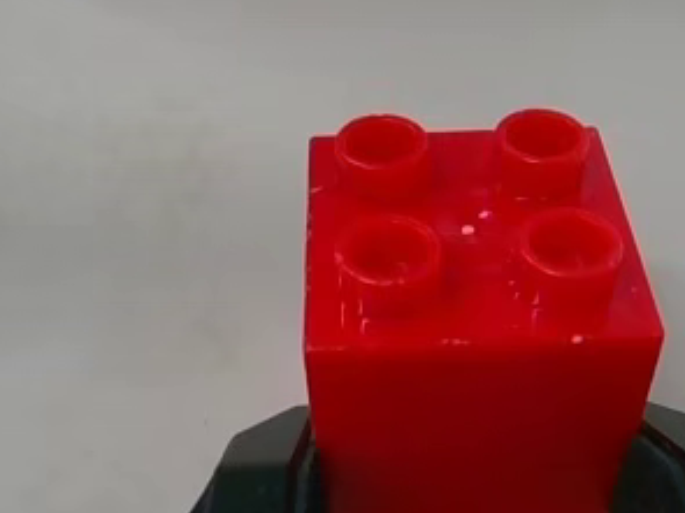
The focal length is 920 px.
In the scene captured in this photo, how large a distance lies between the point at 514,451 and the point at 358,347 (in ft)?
0.065

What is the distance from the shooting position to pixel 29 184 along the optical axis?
140 mm

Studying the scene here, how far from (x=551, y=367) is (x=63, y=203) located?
86 millimetres

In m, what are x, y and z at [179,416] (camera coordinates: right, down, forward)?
(-0.020, 0.020, 0.116)

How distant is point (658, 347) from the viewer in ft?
0.246

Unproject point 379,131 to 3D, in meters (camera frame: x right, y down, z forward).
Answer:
(0.004, -0.012, 0.092)

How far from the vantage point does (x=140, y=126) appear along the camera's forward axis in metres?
0.147

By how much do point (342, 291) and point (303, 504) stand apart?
1.8 centimetres

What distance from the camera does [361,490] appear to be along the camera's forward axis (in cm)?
8.7

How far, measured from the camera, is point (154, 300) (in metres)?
0.128

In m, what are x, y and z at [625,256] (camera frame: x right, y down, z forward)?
(0.025, 0.000, 0.082)

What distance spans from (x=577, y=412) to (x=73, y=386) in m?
0.067

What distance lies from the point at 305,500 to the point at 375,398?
0.42 inches

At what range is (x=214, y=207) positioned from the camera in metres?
0.137

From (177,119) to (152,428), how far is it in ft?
0.175

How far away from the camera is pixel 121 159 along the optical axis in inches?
5.62

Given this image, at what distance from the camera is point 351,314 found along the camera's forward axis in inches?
3.07

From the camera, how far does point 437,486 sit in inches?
3.42
